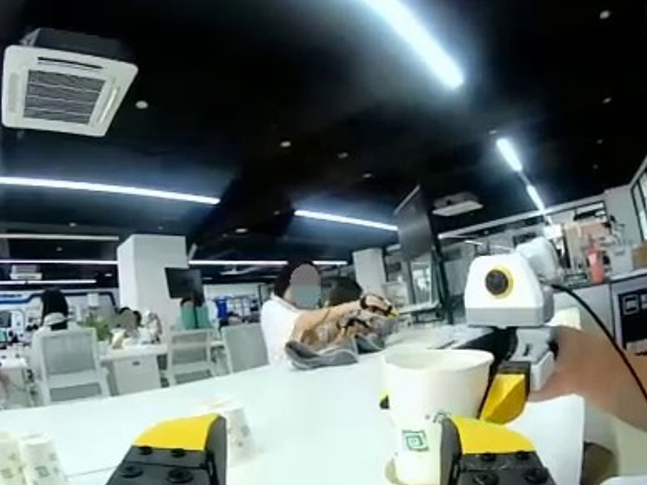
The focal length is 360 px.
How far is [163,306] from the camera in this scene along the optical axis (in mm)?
5535

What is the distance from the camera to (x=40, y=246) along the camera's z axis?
16.016 ft

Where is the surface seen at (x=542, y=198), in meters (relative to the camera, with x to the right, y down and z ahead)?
(3.942, -0.851, 5.478)

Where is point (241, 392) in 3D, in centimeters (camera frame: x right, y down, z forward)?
(-23.9, 42.3, 92.5)

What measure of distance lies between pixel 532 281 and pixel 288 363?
1248 millimetres

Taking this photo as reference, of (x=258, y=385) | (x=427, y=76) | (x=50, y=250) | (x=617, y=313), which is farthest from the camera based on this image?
(x=50, y=250)

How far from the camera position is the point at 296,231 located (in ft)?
19.246

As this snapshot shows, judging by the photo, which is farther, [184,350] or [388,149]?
[388,149]

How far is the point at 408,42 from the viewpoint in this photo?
2317 mm

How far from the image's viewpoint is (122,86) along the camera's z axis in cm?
197.2

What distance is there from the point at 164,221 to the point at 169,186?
1603mm

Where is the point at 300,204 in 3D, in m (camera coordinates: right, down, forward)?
(-0.351, -0.560, 5.247)

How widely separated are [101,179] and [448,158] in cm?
430.3

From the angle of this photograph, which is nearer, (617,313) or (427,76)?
(617,313)

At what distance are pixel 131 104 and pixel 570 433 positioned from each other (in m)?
3.161

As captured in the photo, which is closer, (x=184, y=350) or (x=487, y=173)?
(x=184, y=350)

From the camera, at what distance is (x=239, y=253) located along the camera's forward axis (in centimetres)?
596.6

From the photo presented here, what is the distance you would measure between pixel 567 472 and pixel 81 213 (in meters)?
5.771

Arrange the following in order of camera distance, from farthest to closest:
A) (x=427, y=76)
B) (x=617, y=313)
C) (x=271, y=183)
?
(x=271, y=183)
(x=427, y=76)
(x=617, y=313)

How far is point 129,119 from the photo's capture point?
260.6 centimetres

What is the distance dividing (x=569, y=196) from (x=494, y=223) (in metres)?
1.801

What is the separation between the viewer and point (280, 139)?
11.467 ft

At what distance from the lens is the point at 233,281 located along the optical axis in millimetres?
5890
